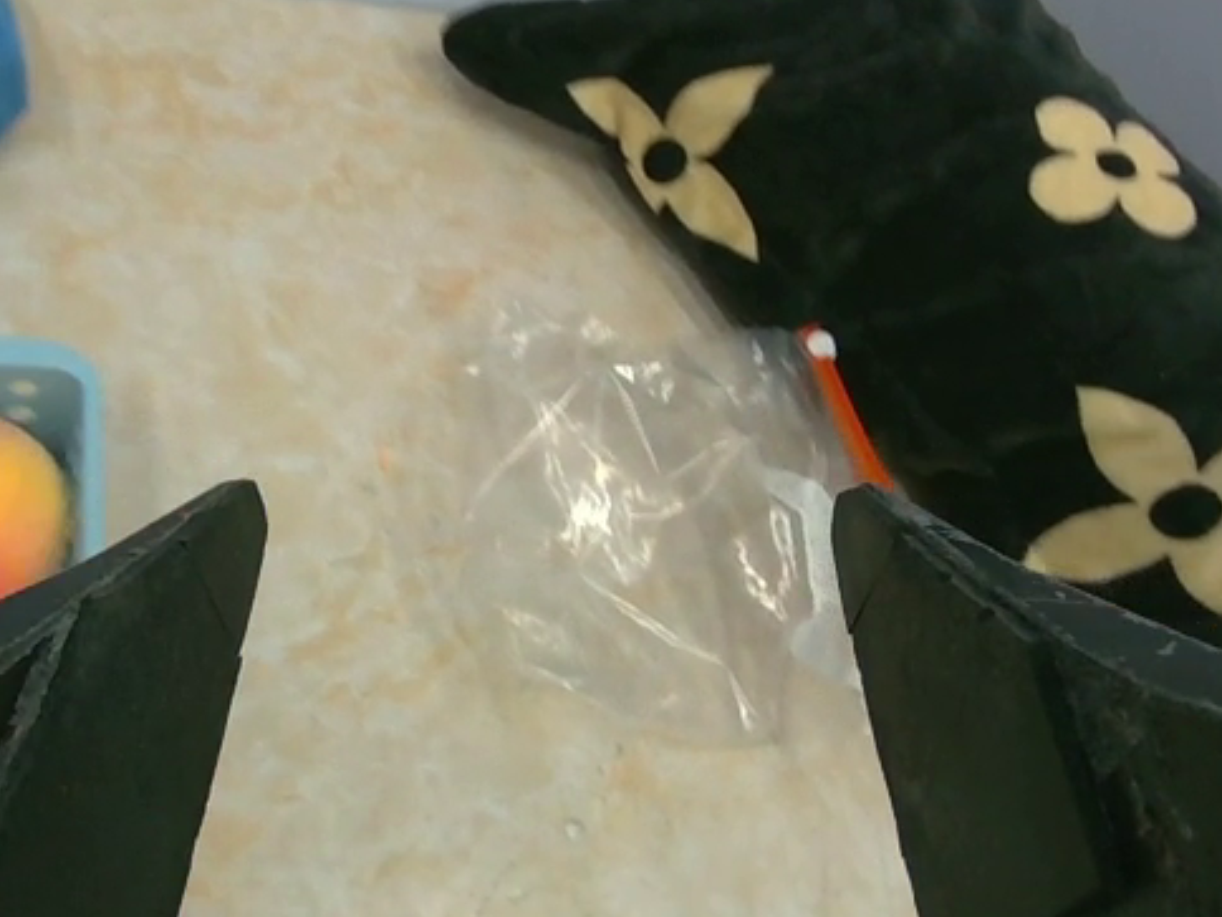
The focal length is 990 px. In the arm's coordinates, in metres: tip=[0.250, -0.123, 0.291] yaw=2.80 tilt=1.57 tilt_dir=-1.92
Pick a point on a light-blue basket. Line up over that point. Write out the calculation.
Light-blue basket: at (39, 382)
Going straight down, the gripper lands at: (221, 897)
Gap right in the image ≈ -0.107 m
Gap up in the image ≈ 0.136 m
Image right, in the arm's axes = (cos(yaw), sin(yaw)) = (cos(2.80), sin(2.80)) = (-0.942, 0.335)
Image up, in the arm's axes = (-sin(yaw), cos(yaw)) = (-0.335, -0.942)
Move = gap right * image right + gap up * image up = -0.107 * (-0.942, 0.335) + 0.136 * (-0.335, -0.942) = (0.055, -0.164) m
Target = tip + move = (0.250, -0.123) + (0.055, -0.164) = (0.305, -0.287) m
Length of the move = sqrt(0.055^2 + (-0.164)^2) = 0.173 m
Lined up before moving (within 0.02 m)? 0.173 >= 0.02, so no
